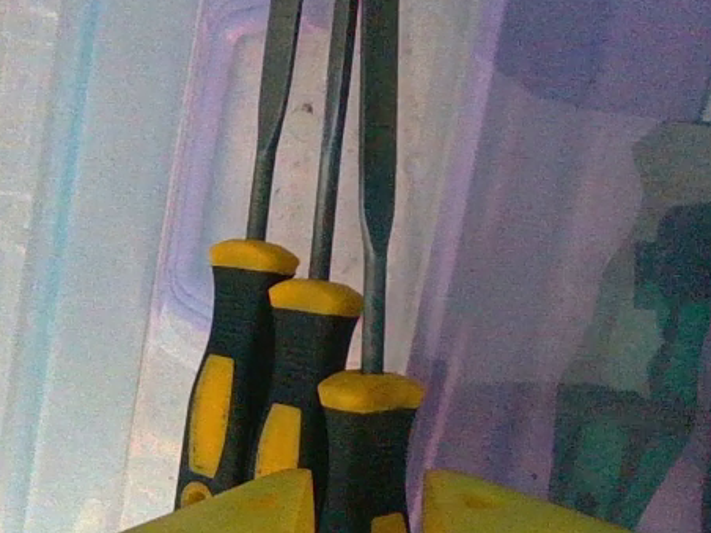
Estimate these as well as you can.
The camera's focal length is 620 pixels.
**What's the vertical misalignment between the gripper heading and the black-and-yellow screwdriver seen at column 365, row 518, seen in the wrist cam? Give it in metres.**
0.007 m down

